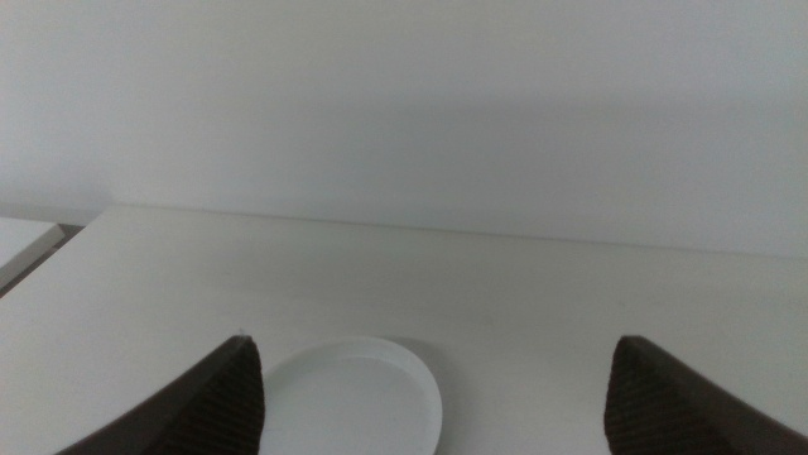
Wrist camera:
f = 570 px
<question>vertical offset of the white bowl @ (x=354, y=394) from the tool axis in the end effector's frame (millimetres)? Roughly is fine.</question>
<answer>down: 251 millimeters</answer>
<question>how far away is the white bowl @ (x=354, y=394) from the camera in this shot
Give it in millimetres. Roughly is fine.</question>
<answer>517 millimeters</answer>
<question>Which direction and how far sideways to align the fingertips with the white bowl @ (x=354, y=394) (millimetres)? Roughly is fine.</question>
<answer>left: 54 millimeters</answer>
